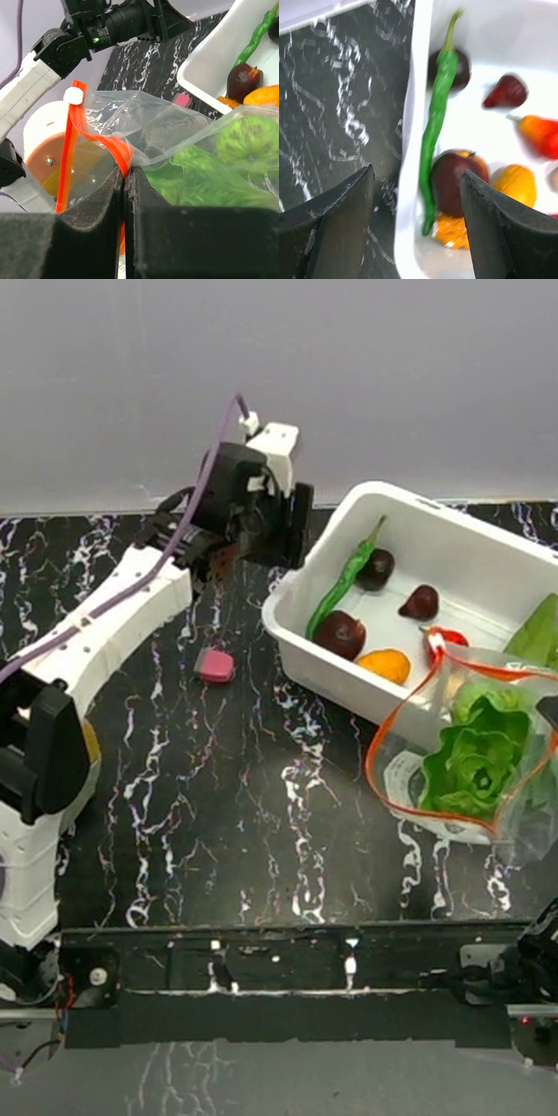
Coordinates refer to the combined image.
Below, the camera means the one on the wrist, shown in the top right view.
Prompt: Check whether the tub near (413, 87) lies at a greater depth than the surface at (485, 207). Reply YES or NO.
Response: YES

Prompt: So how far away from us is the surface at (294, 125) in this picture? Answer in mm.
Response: 344 millimeters

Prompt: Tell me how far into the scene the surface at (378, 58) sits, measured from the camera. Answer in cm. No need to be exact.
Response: 38 centimeters

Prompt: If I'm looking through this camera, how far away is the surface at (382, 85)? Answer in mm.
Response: 371 millimeters

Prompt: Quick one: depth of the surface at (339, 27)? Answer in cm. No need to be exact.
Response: 38 centimeters

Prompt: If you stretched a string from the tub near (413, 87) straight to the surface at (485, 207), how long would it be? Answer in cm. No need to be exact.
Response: 16 centimeters

